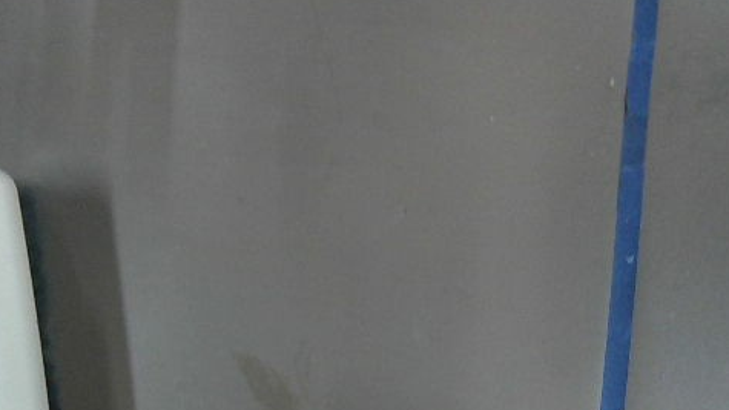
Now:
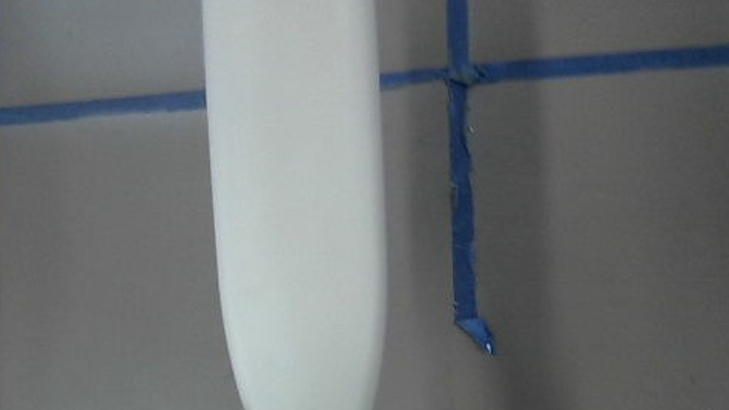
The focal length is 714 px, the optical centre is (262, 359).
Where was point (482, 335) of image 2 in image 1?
out of view
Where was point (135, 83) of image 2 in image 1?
out of view
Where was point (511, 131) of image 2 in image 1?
out of view
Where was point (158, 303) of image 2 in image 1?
out of view
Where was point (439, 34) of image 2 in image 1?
out of view
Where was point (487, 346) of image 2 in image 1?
out of view
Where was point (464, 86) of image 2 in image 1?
out of view
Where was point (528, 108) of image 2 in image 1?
out of view
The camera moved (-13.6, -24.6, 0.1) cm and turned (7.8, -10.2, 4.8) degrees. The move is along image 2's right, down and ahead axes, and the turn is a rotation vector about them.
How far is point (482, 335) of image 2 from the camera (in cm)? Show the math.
Same point in image 1: out of view, so can't triangulate
Estimated depth ≈ 32.1 cm
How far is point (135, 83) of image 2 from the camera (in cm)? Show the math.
Same point in image 1: out of view, so can't triangulate
Estimated depth ≈ 36.7 cm
